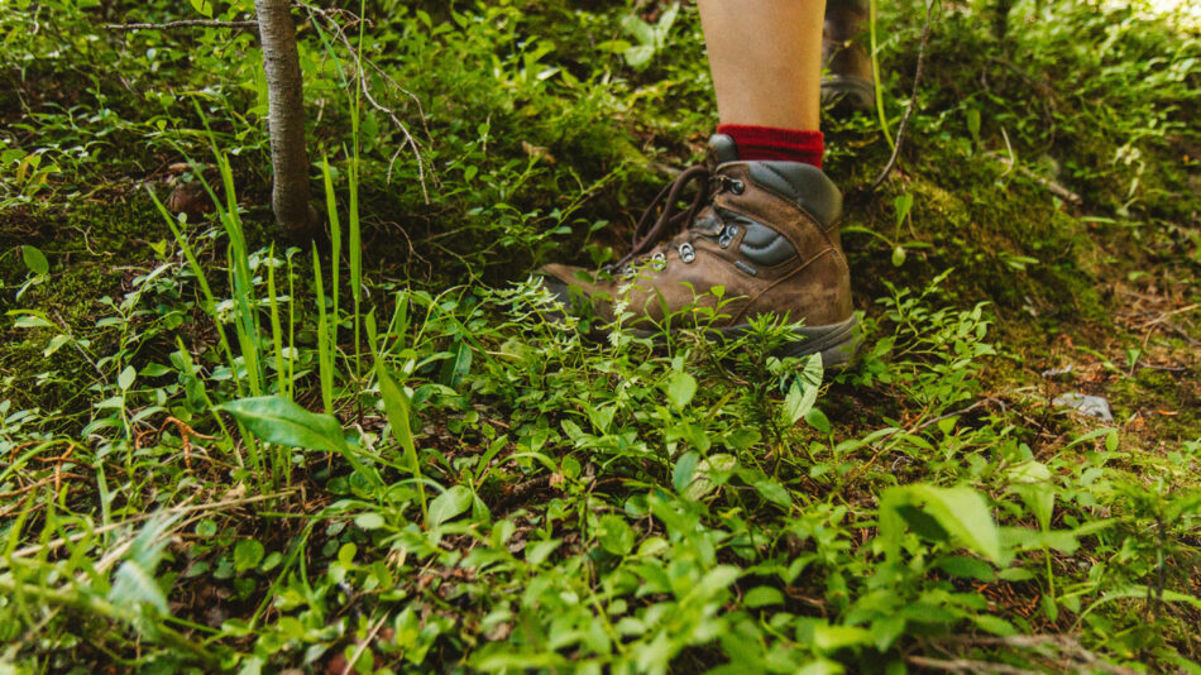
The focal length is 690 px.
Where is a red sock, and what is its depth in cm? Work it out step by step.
Location: (775, 143)
Edges: (717, 132), (824, 151)
Span in pixels = √((824 − 717)² + (151 − 132)²) = 109 px
Physical span ≈ 10.0 cm
Depth = focal length × physical span ÷ span in pixels = 690 × 10.0 ÷ 109 = 63.3 cm
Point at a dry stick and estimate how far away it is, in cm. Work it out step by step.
Location: (144, 518)
Edges: (0, 559), (298, 488)
Span in pixels = √((298 − 0)² + (559 − 488)²) = 306 px
Physical span ≈ 16.4 cm
Depth = focal length × physical span ÷ span in pixels = 690 × 16.4 ÷ 306 = 37.0 cm
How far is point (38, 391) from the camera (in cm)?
50.3
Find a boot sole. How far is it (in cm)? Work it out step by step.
Location: (807, 341)
Edges: (630, 331), (857, 344)
Span in pixels = √((857 − 630)² + (344 − 331)²) = 227 px
Physical span ≈ 20.2 cm
Depth = focal length × physical span ÷ span in pixels = 690 × 20.2 ÷ 227 = 61.4 cm
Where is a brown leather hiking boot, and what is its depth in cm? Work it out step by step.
Location: (731, 254)
Edges: (544, 272), (840, 249)
Span in pixels = √((840 − 544)² + (272 − 249)²) = 297 px
Physical span ≈ 27.5 cm
Depth = focal length × physical span ÷ span in pixels = 690 × 27.5 ÷ 297 = 63.9 cm
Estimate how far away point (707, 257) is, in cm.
65.5
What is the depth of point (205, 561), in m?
0.406
